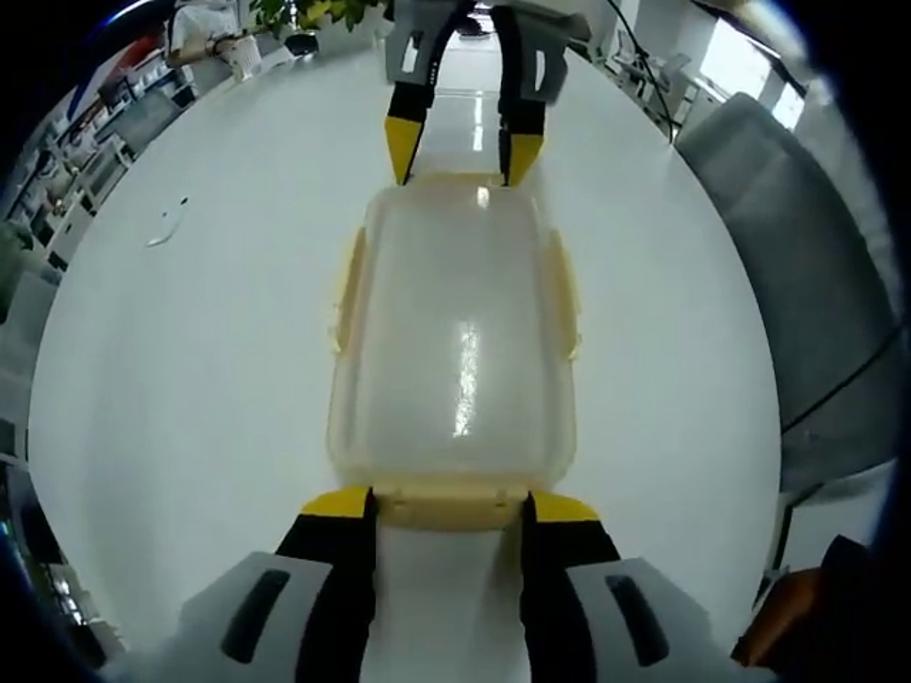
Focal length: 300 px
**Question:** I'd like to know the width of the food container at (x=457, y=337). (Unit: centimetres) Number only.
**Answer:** 11.7

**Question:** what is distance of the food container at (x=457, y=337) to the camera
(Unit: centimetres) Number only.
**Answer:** 13.9

